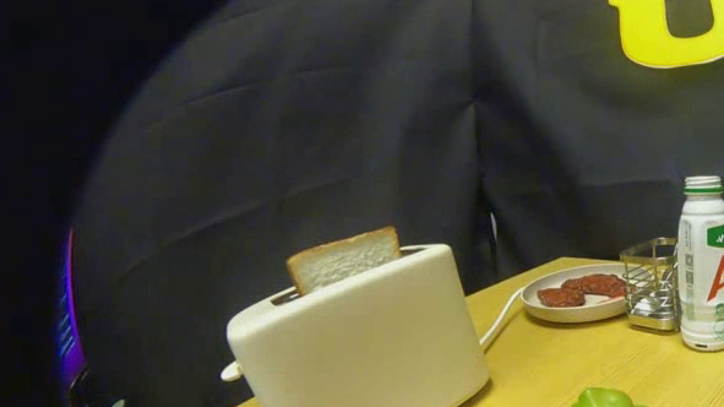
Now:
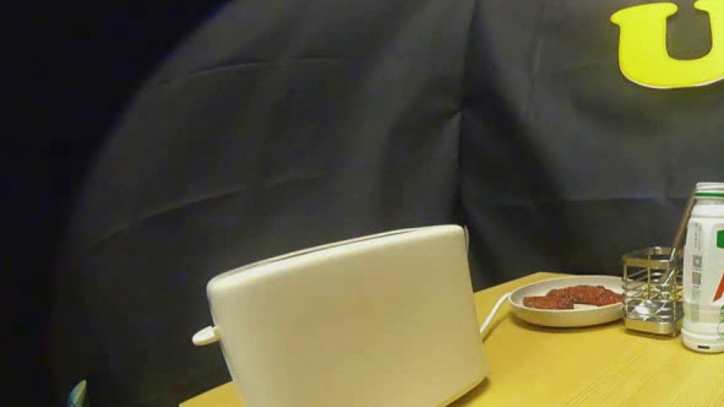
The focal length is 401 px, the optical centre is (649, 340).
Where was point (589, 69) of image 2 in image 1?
[593, 53]
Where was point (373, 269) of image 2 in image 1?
[365, 304]
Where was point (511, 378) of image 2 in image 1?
[514, 379]
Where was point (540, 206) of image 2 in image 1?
[560, 192]
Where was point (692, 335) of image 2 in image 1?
[690, 333]
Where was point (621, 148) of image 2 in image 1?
[633, 131]
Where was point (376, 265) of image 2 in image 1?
[368, 300]
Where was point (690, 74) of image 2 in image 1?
[694, 51]
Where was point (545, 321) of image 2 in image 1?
[553, 318]
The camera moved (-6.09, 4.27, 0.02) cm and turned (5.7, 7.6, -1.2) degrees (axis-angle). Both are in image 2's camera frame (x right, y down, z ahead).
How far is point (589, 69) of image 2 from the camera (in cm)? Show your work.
Same point in image 1: (593, 53)
Lens distortion: too large to triangulate
Estimated depth ≈ 69.3 cm
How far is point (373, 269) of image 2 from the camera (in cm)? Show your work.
Same point in image 1: (365, 304)
Lens distortion: too large to triangulate
Estimated depth ≈ 22.3 cm
